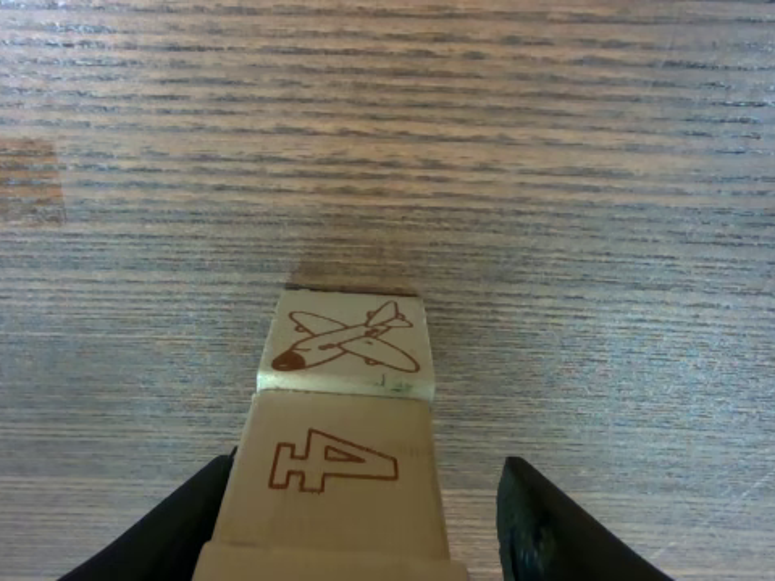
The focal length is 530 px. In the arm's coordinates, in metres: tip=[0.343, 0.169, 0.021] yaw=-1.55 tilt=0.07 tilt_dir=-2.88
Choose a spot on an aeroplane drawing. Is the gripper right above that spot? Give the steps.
Aeroplane drawing: pixel (335, 339)
Where the gripper would land: (369, 371)
Gap right in the image ≈ -0.007 m
Gap up in the image ≈ 0.021 m
Image right, in the arm's axes = (cos(yaw), sin(yaw)) = (cos(-1.55), sin(-1.55)) = (0.021, -1.000)
Image up, in the arm's axes = (-sin(yaw), cos(yaw)) = (1.000, 0.021)
Move = gap right × image right + gap up × image up = -0.007 × (0.021, -1.000) + 0.021 × (1.000, 0.021) = (0.021, 0.007) m
Goal = tip + move = (0.343, 0.169) + (0.021, 0.007) = (0.364, 0.176) m
Length of the move = √(0.021² + 0.007²) = 0.022 m
Lined up (within 0.02 m)? 0.022 ≥ 0.02, so no
